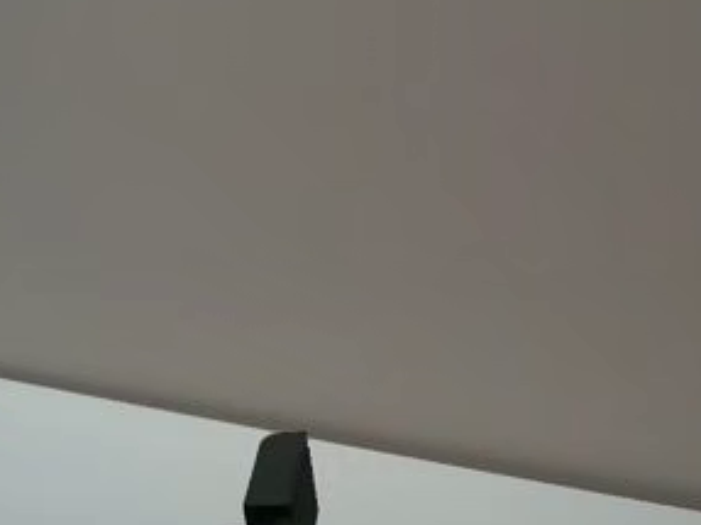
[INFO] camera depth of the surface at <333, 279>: 44.8 centimetres
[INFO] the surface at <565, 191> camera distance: 37.8 centimetres
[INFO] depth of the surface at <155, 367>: 51.9 centimetres
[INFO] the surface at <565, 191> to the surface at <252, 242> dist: 15.4 centimetres
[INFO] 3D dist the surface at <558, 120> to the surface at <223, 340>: 21.1 centimetres
